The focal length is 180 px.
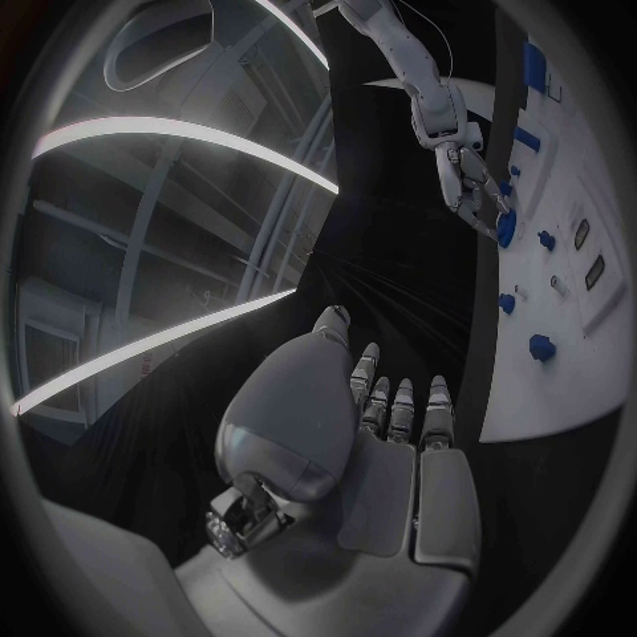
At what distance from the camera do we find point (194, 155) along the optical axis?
1505 millimetres

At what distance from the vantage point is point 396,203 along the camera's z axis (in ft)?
4.539

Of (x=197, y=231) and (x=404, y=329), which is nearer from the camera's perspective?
(x=404, y=329)

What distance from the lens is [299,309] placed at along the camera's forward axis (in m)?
1.440

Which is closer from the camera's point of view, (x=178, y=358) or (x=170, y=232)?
(x=178, y=358)

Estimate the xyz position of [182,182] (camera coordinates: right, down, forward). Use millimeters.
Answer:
(-1625, -1285, 1517)

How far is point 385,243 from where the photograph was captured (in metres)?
1.340

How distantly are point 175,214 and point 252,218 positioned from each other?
1.072 m

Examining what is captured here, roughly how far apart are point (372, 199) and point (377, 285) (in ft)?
2.528

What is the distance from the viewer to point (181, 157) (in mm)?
1393

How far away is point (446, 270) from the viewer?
1065mm

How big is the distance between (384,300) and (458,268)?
0.571m

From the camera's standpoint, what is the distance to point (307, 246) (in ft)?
10.882

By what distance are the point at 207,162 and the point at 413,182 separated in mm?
2285

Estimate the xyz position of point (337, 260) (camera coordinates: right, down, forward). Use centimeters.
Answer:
(13.9, -39.8, 149.6)

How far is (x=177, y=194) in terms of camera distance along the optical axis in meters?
1.488
